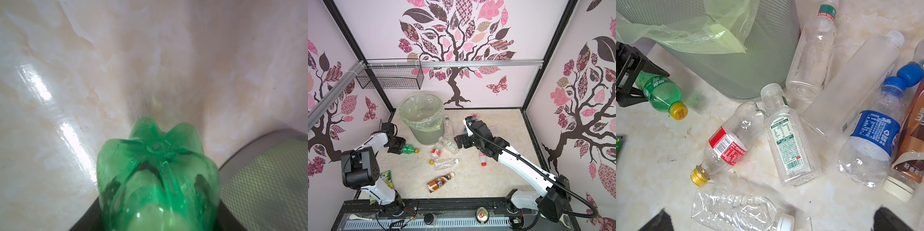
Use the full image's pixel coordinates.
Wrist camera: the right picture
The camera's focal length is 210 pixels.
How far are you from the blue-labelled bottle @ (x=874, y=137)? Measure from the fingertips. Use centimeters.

21.8

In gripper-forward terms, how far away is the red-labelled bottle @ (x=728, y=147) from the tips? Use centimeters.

20.9

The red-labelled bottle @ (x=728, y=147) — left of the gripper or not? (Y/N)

Y

